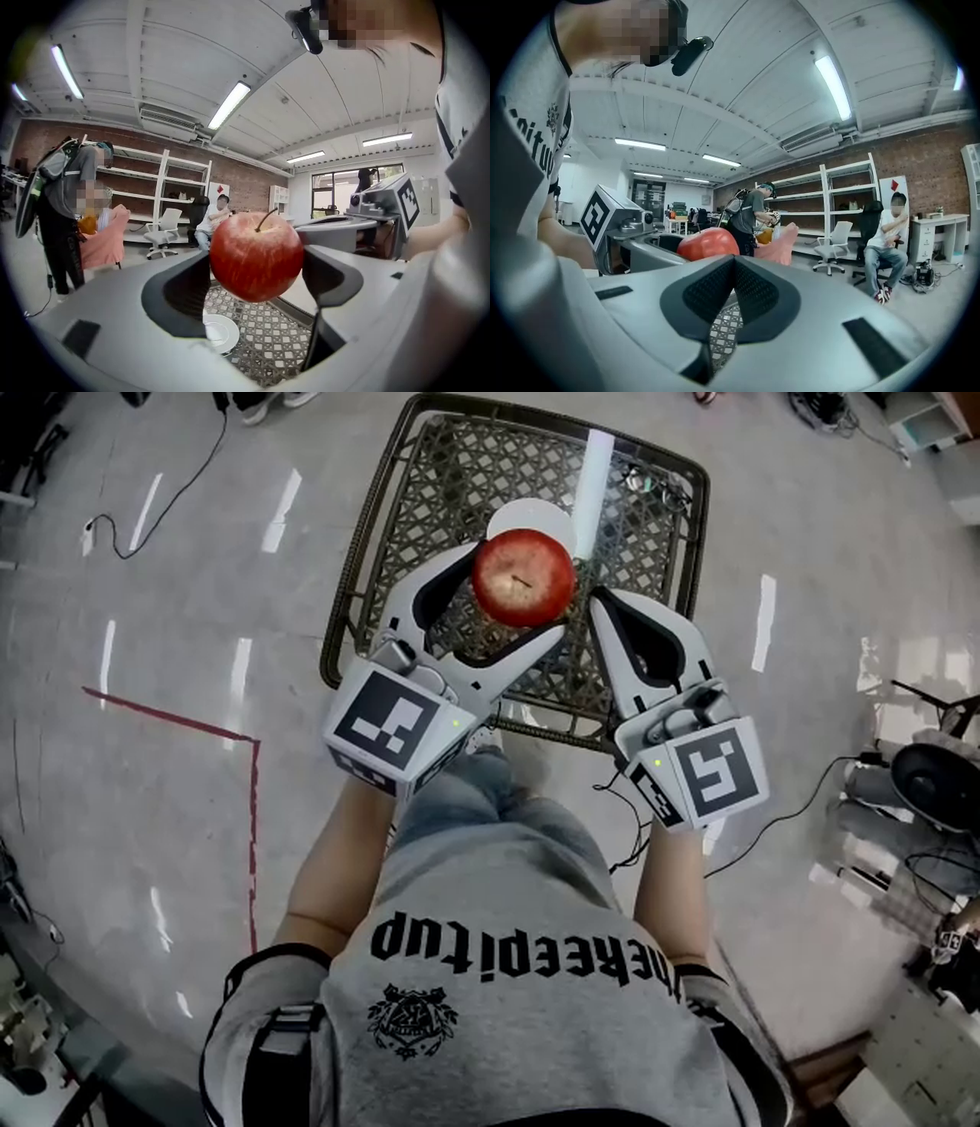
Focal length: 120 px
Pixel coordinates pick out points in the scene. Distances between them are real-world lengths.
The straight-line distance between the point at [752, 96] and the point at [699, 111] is 0.89 meters.
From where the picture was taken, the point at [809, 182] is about 2.50 meters away.
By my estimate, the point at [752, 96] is 1.36 meters from the camera.
